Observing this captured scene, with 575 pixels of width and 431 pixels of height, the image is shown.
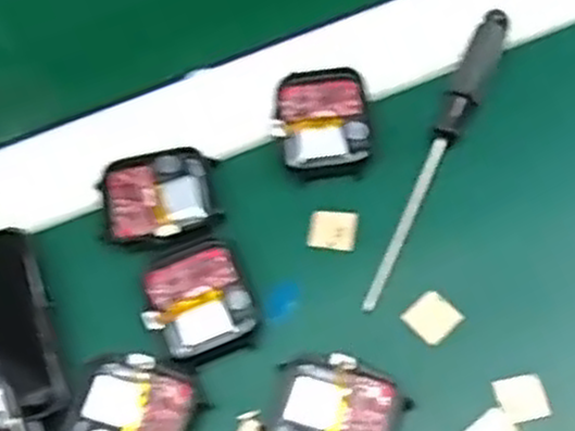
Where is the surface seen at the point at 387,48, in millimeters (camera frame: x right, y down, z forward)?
(42, -70, 358)

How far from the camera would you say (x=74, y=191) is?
0.340m

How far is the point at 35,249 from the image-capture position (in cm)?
32.7

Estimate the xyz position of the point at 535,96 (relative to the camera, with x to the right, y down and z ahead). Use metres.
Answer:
(0.098, -0.047, 0.331)

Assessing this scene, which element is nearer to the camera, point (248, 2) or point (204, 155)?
point (204, 155)

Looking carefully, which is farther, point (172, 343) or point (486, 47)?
point (486, 47)

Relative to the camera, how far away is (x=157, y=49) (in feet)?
2.998

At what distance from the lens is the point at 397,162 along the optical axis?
329 mm

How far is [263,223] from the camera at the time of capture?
32.6cm

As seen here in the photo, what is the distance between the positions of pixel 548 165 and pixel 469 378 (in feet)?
0.292

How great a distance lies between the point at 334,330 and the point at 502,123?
0.105m

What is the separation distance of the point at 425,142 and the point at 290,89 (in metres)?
0.058

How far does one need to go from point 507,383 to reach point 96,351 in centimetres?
14.7

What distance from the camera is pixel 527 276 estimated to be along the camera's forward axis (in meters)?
0.305

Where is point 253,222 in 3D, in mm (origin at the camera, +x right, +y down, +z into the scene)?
(-13, 3, 326)

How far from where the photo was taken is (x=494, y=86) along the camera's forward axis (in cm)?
33.3

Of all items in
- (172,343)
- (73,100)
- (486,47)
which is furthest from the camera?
(73,100)

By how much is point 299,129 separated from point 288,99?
0.014m

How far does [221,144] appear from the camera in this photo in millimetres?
336

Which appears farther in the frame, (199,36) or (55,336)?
(199,36)

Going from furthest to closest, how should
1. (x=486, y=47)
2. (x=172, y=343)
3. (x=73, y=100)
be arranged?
(x=73, y=100)
(x=486, y=47)
(x=172, y=343)

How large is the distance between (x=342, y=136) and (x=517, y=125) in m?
0.068

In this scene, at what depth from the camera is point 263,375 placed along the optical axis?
0.302 meters
